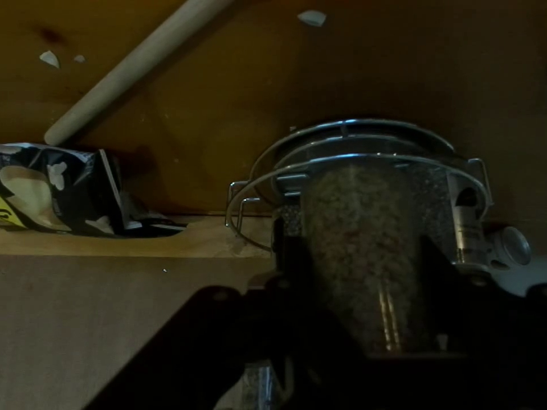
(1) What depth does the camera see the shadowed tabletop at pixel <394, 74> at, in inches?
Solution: 9.1 inches
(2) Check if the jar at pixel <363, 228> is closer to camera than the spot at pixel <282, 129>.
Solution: Yes
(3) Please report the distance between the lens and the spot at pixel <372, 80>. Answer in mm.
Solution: 234 millimeters
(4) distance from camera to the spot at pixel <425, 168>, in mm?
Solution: 228 millimeters
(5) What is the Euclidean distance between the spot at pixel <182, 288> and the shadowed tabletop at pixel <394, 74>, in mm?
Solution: 250 millimeters
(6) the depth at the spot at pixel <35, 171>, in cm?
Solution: 27.0 centimeters
